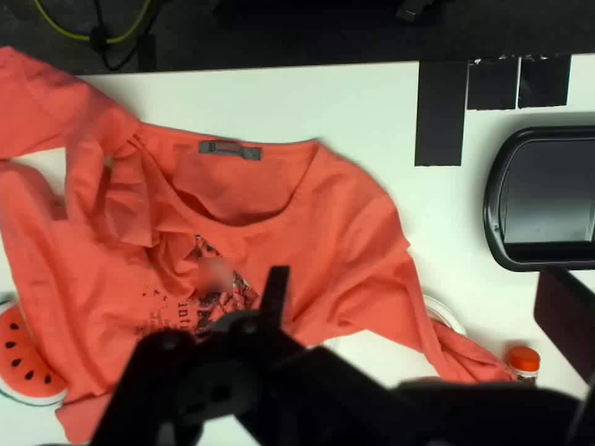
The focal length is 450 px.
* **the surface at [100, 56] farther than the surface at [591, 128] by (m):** 0.827
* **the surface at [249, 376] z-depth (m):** 0.113
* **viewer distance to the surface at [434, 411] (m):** 0.082
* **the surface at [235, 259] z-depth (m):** 0.488
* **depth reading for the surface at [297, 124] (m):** 0.474
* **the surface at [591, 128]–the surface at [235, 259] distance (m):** 0.383
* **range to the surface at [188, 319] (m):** 0.554
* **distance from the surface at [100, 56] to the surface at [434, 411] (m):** 1.391
